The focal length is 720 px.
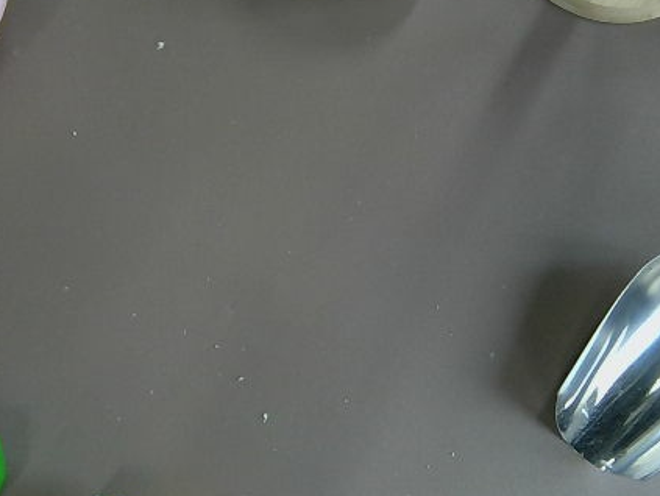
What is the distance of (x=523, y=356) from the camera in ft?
1.437

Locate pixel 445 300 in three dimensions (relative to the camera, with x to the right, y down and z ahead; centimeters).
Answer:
(7.2, 3.3, 44.7)

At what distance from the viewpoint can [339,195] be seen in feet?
1.521

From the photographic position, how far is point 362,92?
47.8 cm

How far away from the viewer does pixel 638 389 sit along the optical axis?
1.349ft

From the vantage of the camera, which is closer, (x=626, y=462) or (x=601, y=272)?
(x=626, y=462)

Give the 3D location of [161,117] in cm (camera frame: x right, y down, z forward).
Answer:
(-11.1, -8.6, 48.0)

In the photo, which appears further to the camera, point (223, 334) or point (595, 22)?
point (595, 22)

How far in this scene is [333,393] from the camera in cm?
43.8

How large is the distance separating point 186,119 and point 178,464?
217 mm

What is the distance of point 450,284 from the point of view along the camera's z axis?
44.9cm

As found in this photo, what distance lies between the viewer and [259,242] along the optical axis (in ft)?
1.507

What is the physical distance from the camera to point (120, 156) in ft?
1.558

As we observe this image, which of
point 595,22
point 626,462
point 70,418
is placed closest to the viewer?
point 626,462

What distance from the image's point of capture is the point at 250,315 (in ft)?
1.475

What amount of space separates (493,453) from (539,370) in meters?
0.056

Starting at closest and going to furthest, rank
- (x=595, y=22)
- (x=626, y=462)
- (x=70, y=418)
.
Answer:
(x=626, y=462)
(x=70, y=418)
(x=595, y=22)

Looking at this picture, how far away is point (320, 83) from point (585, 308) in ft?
0.738

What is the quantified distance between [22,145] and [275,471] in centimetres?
26.5

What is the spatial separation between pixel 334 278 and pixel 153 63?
19.1 centimetres

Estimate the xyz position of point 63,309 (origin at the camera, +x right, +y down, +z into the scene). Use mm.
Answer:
(-164, 38, 455)

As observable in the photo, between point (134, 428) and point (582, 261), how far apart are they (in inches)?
11.50

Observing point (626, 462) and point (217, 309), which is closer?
point (626, 462)
